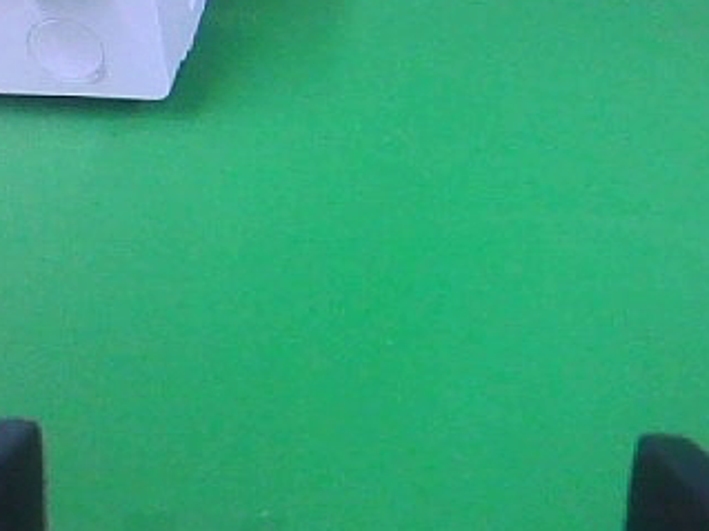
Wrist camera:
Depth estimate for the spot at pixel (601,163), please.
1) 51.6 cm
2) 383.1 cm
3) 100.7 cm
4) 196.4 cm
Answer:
1)
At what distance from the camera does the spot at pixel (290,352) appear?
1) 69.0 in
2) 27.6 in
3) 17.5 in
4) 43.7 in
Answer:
3)
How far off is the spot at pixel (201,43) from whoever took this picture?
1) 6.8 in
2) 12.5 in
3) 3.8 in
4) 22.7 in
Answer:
4)
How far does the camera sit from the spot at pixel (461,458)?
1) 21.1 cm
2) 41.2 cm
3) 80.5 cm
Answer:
2)
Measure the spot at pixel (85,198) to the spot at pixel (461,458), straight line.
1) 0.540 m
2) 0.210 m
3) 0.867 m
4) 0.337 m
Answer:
2)
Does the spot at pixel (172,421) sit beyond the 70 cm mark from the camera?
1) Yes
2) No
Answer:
2)
